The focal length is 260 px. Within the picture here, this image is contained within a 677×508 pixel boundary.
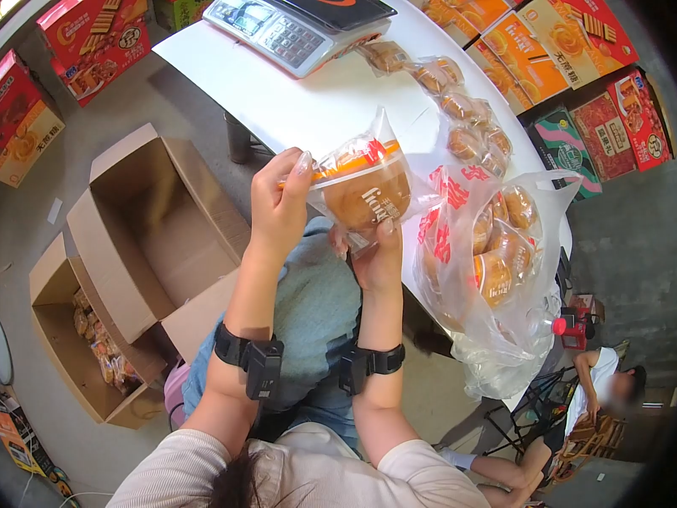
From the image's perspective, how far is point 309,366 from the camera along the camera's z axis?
310 millimetres

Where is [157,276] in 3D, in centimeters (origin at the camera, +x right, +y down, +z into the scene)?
(-57.8, 7.5, 68.7)

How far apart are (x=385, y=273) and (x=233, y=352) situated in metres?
0.18

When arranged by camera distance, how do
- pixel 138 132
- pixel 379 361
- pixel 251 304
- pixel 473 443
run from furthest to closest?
pixel 473 443
pixel 138 132
pixel 379 361
pixel 251 304

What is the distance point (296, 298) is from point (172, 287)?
0.62 meters

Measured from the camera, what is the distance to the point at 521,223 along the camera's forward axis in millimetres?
394

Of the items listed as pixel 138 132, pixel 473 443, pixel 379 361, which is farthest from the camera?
pixel 473 443

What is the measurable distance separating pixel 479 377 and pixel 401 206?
50.8 centimetres

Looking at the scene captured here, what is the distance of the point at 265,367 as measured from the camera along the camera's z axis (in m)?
0.22

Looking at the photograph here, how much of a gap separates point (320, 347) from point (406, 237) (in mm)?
264

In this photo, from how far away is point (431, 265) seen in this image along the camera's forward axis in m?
0.40

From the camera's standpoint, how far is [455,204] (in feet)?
1.20

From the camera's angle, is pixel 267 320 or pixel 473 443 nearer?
pixel 267 320

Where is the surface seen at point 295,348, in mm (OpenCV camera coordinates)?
(-50, 114, 297)

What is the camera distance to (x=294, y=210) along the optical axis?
0.20 meters

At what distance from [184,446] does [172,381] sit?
39.7cm

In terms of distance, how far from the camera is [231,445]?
19.1 cm

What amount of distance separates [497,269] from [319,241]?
0.24 metres

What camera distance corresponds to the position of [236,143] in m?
0.70

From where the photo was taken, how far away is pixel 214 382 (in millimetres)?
247

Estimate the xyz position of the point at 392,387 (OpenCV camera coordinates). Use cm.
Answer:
(7.9, 18.4, 32.2)

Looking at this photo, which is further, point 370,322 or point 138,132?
point 138,132

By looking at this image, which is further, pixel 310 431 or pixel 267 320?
pixel 310 431
